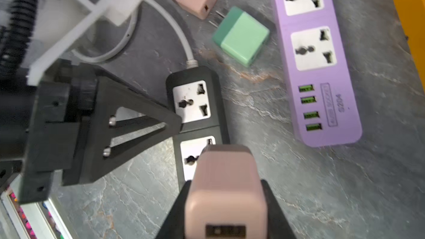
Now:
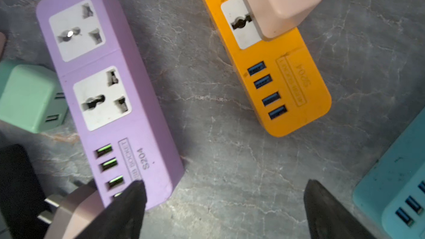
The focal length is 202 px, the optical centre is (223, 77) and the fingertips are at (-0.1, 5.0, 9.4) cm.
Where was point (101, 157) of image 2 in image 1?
[302, 92]
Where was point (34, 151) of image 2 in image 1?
[223, 80]
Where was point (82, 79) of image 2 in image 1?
[299, 31]
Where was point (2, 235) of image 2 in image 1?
[214, 128]
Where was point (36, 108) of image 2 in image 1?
[254, 45]
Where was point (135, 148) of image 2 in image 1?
[334, 93]
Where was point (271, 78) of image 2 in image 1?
out of view
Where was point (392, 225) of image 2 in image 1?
out of view
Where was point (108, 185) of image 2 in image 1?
[304, 115]
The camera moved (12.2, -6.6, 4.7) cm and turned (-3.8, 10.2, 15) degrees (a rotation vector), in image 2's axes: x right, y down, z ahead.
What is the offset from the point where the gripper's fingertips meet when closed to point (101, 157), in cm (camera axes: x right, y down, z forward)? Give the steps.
In image 1: (302, 92)
Lens distortion: small
Corrected for the turn = (302, 92) rotated by (3.8, -10.2, -15) degrees = (263, 63)
Disparity in x = 263 - 101 = 162 px
Pixels from centre = 263 - 223 = 40 px
Depth = (focal length * move right - pixels from centre * move ahead) / disparity = (202 * 12.2 - 40 * 4.7) / 162 = (2464.4 - 188) / 162 = 2276.4 / 162 = 14.1 cm
Right of the camera ~ -8.6 cm
Down from the camera ~ 5.2 cm
From the fingertips = (right, down, depth) - fingertips = (-8.6, 5.2, 14.1) - (-0.1, 5.0, 9.4) = (-8.5, 0.2, 4.7) cm
Between the fingers? no
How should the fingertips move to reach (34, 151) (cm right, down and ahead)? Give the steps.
In image 1: (223, 80)
Lens distortion: small
Corrected for the turn = (223, 80) rotated by (3.8, -10.2, -15) degrees = (186, 71)
Disparity in x = 186 - 34 = 152 px
Pixels from centre = 186 - 223 = -37 px
Depth = (focal length * move right - pixels from centre * move ahead) / disparity = (202 * 12.2 - (-37) * 4.7) / 152 = (2464.4 - (-173.9)) / 152 = 2638.3 / 152 = 17.4 cm
Right of the camera ~ -16.4 cm
Down from the camera ~ 6.0 cm
From the fingertips = (right, down, depth) - fingertips = (-16.4, 6.0, 17.4) - (-0.1, 5.0, 9.4) = (-16.3, 1.0, 8.0) cm
Between the fingers? no
